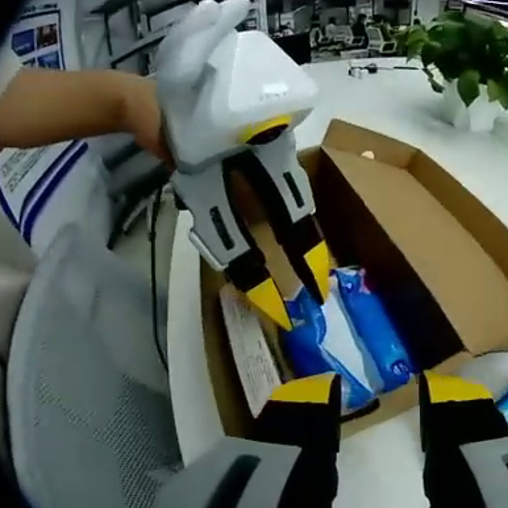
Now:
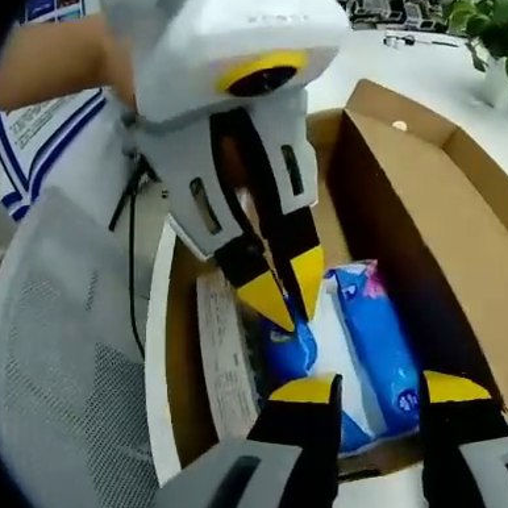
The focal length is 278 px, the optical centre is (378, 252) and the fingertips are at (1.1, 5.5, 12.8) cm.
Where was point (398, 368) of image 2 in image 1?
[390, 344]
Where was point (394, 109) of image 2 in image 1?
[362, 142]
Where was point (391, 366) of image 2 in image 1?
[385, 343]
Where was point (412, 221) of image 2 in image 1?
[383, 229]
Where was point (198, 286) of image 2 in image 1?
[221, 290]
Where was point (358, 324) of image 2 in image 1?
[356, 311]
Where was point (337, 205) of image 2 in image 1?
[322, 225]
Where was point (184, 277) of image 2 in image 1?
[209, 283]
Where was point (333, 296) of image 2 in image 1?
[334, 290]
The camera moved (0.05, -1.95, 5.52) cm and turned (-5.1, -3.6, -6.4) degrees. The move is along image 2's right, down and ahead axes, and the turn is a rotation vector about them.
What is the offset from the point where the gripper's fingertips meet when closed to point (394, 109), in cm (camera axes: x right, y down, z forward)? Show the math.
In image 1: (362, 142)
Lens distortion: too large to triangulate
Depth ~ 28.1 cm
Right of the camera ~ 1.7 cm
Down from the camera ~ -16.0 cm
Offset = (right, down, depth) - fingertips = (1.7, -16.0, 28.1) - (1.1, 5.5, 12.8) = (0.6, -21.5, 15.3) cm
Between the fingers? no
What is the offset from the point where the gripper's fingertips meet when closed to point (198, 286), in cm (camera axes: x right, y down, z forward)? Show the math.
In image 1: (221, 290)
Lens distortion: too large to triangulate
Depth ~ 15.6 cm
Right of the camera ~ -12.1 cm
Down from the camera ~ 2.2 cm
Offset = (right, down, depth) - fingertips = (-12.1, 2.2, 15.6) - (1.1, 5.5, 12.8) = (-13.2, -3.3, 2.8) cm
Between the fingers? no
